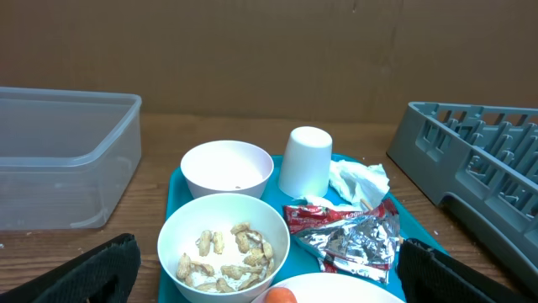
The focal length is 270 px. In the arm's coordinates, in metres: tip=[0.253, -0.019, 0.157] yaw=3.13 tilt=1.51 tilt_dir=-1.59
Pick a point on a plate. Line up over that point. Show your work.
Plate: at (337, 289)
Spot straight below the gripper: below the image
Offset right in the image ≈ 0.079 m
Offset up in the image ≈ 0.087 m
Image right, in the arm's axes = (cos(yaw), sin(yaw)) = (cos(3.13), sin(3.13)) = (-1.000, 0.012)
Image up, in the arm's axes = (-sin(yaw), cos(yaw)) = (-0.012, -1.000)
Move = offset right · image right + offset up · image up = 0.079 · (-1.000, 0.012) + 0.087 · (-0.012, -1.000) = (-0.080, -0.086) m
New position = tip + move = (0.253, -0.019) + (-0.080, -0.086) = (0.173, -0.105) m
Distance to move = √((-0.080)² + (-0.086)²) = 0.117 m
Lined up before moving (within 0.02 m)? 0.117 ≥ 0.02, so no
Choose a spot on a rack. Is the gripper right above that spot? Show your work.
Rack: at (471, 160)
Spot straight below the gripper: below the image
Offset right in the image ≈ 0.278 m
Offset up in the image ≈ 0.241 m
Image right, in the arm's axes = (cos(yaw), sin(yaw)) = (cos(3.13), sin(3.13)) = (-1.000, 0.012)
Image up, in the arm's axes = (-sin(yaw), cos(yaw)) = (-0.012, -1.000)
Move = offset right · image right + offset up · image up = 0.278 · (-1.000, 0.012) + 0.241 · (-0.012, -1.000) = (-0.281, -0.238) m
New position = tip + move = (0.253, -0.019) + (-0.281, -0.238) = (-0.028, -0.257) m
Distance to move = √((-0.281)² + (-0.238)²) = 0.368 m
Lined up (within 0.02 m)? 0.368 ≥ 0.02, so no
